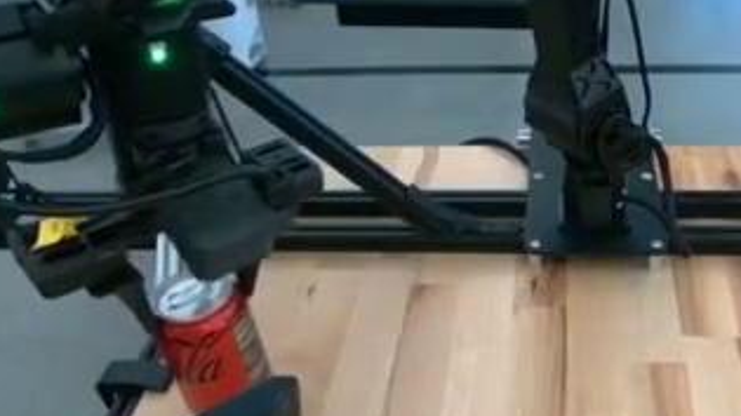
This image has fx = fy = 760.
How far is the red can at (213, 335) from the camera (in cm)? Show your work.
Real size ≈ 6.1 cm
Edge pixels: (164, 352), (253, 323)
Apparent size = sqrt((253 - 164)^2 + (352 - 323)^2) = 94 px
Depth = focal length * real size / apparent size = 760 * 6.1 / 94 = 49.3 cm
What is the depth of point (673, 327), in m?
0.62
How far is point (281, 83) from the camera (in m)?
2.90
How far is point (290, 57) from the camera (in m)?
3.06
